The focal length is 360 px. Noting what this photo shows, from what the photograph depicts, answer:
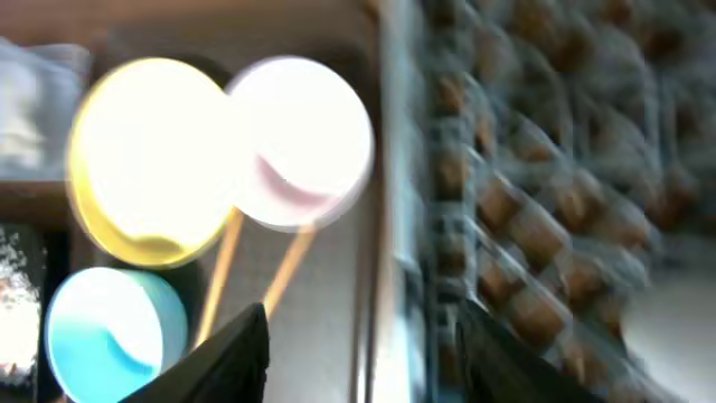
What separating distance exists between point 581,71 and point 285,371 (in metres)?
0.319

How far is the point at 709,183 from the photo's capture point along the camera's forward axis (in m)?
0.227

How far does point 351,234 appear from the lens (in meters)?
0.293

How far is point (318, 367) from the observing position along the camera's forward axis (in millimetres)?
295

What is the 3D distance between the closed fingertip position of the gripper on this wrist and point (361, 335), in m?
0.205

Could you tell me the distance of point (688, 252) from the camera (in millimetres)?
229

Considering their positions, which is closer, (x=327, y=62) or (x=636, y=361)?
(x=636, y=361)

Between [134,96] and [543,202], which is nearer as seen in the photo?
[543,202]

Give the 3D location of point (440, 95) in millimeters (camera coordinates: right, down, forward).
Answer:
(64, -77, 270)

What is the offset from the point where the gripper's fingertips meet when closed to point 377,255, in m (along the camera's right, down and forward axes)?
(0.018, 0.009, 0.191)

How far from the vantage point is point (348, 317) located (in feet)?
0.951

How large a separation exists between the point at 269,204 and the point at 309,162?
49 mm

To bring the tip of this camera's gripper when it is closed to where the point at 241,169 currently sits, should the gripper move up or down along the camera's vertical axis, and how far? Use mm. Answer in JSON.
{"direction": "up", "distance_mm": 58}

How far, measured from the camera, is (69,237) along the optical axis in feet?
1.215

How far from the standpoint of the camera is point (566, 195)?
9.76 inches

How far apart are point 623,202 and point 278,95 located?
0.834 ft

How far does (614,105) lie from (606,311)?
138 mm

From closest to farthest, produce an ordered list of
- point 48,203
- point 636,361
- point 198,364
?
point 198,364 < point 636,361 < point 48,203

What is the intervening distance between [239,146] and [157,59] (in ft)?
0.419

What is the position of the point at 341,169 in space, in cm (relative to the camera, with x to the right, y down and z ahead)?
(-1.0, -2.4, 29.4)

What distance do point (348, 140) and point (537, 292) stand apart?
179mm

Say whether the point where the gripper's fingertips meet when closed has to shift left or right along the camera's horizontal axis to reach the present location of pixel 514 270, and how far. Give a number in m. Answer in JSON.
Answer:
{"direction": "right", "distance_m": 0.114}

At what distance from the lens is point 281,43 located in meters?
0.319

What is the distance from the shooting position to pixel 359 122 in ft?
0.841

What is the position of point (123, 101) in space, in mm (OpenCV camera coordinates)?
(-221, -94, 344)

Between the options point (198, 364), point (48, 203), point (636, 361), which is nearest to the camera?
point (198, 364)

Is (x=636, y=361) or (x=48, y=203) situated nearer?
(x=636, y=361)
